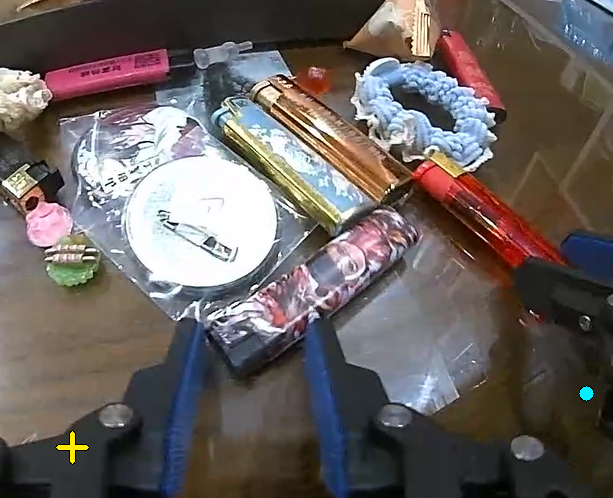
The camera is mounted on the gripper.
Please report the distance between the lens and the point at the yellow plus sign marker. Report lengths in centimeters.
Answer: 6.6
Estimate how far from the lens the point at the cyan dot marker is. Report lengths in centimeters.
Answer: 13.6
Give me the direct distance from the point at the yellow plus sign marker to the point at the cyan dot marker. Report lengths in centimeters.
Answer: 16.3
